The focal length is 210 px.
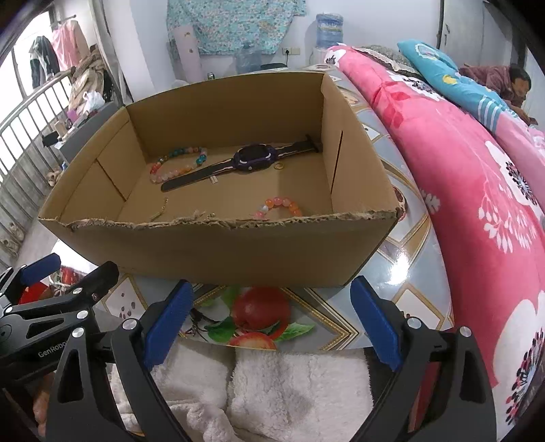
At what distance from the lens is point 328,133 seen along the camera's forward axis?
21.9 centimetres

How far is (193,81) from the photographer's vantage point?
5.195 feet

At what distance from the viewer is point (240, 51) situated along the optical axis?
142.5cm

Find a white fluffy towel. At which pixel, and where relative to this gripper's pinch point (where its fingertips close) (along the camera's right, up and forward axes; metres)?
(290, 390), offset (0.017, -0.113, 0.016)

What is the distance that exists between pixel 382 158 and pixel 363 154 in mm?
172

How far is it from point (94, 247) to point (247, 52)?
81.26 inches

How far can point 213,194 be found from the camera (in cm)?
24.3

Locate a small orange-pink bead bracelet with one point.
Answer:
(280, 203)

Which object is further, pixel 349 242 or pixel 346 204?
pixel 346 204

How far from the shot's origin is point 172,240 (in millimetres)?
101

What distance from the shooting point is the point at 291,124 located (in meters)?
0.257

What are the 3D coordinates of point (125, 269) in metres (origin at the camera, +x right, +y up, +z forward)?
(-0.146, -0.044, 0.171)

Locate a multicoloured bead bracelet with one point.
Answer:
(177, 165)

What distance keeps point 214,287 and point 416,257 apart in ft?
0.659

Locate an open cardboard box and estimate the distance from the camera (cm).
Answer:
[218, 248], 10.6 cm

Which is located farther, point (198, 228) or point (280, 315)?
point (280, 315)

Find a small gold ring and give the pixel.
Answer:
(279, 167)

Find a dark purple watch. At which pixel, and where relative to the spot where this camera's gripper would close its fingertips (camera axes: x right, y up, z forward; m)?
(253, 157), offset (-0.021, 0.120, 0.123)

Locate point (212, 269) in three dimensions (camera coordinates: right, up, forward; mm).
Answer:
(-40, -30, 139)

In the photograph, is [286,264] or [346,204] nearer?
[286,264]

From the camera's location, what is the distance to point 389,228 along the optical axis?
86 millimetres

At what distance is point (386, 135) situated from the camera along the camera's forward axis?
295 mm

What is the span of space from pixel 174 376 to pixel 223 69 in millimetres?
2269
